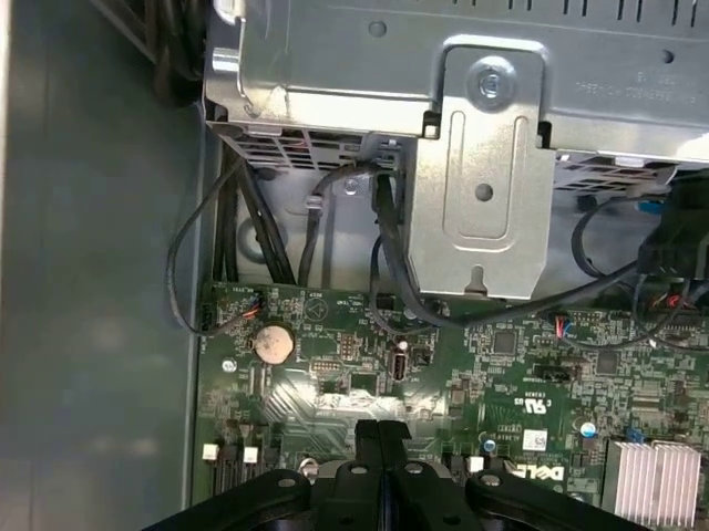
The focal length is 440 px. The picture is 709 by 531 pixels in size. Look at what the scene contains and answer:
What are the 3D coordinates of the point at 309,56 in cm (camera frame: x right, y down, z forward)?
(-1.5, -7.3, 14.8)

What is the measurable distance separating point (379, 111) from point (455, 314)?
12.6 centimetres

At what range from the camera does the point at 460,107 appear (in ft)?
0.491

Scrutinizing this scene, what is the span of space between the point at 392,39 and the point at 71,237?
0.390 feet

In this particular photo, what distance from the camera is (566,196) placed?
9.85 inches

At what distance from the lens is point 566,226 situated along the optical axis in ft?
0.825

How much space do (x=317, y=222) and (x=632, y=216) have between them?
182mm

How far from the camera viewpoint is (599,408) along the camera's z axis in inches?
9.56

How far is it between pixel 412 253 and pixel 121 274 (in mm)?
102

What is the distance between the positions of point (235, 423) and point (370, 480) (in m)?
0.156

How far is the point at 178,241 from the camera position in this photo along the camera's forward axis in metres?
0.195

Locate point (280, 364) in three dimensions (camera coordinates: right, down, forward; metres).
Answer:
(-0.039, 0.050, 0.238)

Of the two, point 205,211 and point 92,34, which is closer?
point 92,34

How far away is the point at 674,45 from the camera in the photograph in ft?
0.494

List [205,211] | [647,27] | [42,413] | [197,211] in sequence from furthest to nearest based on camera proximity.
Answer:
[205,211] → [197,211] → [647,27] → [42,413]

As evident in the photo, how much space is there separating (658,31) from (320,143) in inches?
4.93

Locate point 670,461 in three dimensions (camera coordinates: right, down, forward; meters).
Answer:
(0.173, 0.103, 0.235)

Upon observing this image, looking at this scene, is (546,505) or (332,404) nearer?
(546,505)

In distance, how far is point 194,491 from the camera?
0.239 meters

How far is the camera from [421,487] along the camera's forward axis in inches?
3.88

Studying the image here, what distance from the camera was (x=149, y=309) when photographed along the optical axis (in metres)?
0.176

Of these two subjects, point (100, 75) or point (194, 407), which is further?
point (194, 407)

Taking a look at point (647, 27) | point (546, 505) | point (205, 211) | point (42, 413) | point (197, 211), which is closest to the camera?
point (546, 505)
